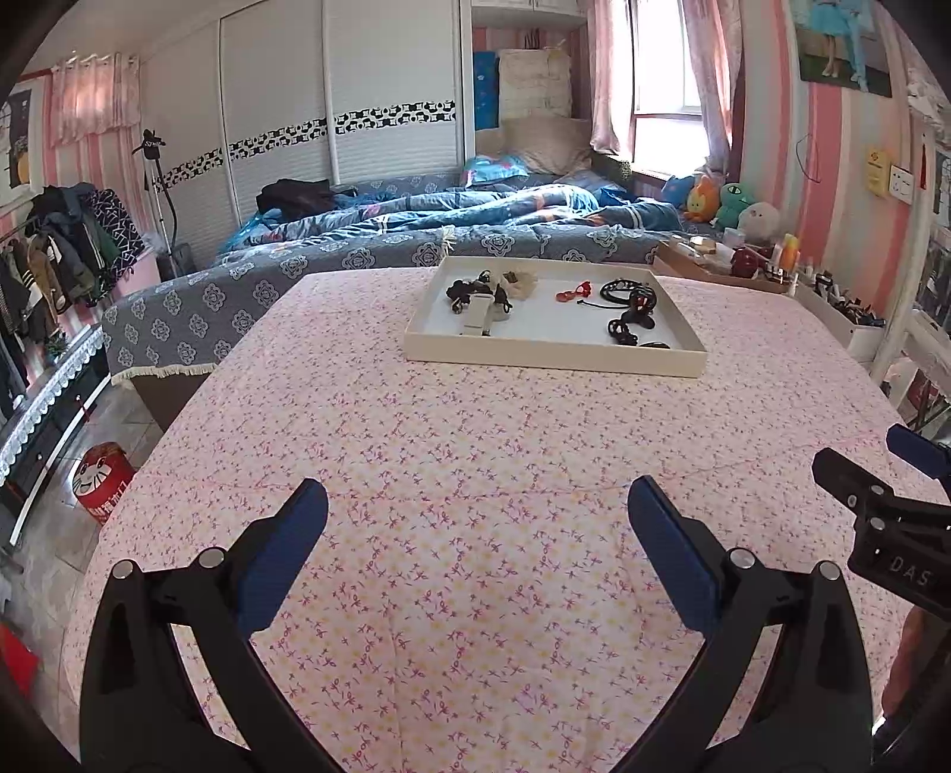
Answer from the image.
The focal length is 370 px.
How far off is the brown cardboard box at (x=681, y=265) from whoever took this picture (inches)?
29.3 in
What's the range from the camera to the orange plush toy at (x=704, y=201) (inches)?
45.3 in
